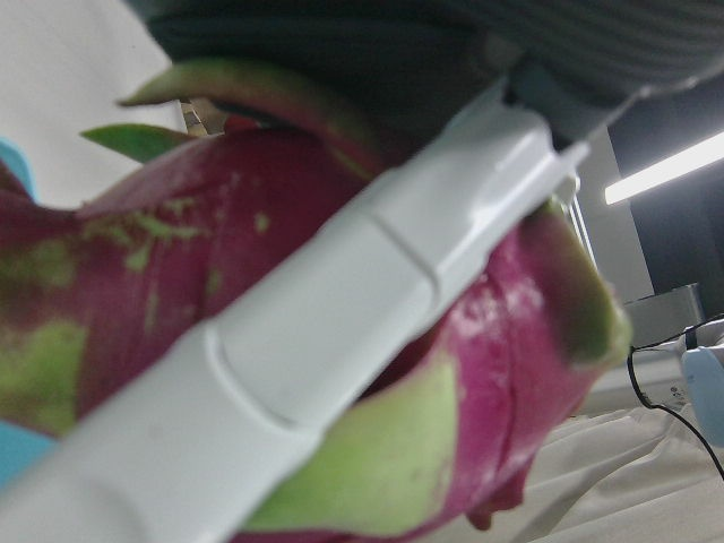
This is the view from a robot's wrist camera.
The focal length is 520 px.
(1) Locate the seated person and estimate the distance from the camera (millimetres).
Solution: no seated person in this image
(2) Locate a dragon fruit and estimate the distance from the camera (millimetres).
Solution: <171, 260>, 78 mm
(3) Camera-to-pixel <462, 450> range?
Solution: 81 mm
